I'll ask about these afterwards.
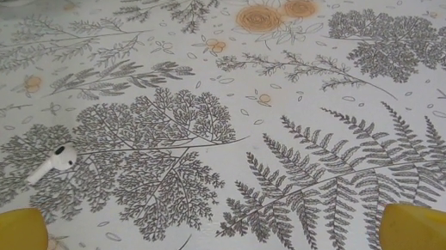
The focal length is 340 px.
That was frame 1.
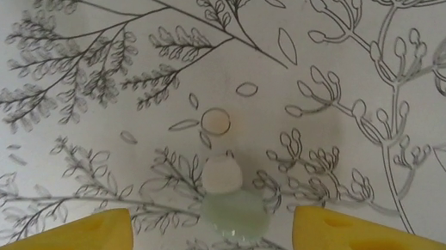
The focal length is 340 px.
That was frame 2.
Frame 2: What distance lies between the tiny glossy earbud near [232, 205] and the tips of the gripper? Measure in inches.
~0.3 in
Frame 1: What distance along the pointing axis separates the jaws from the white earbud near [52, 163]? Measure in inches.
~3.7 in
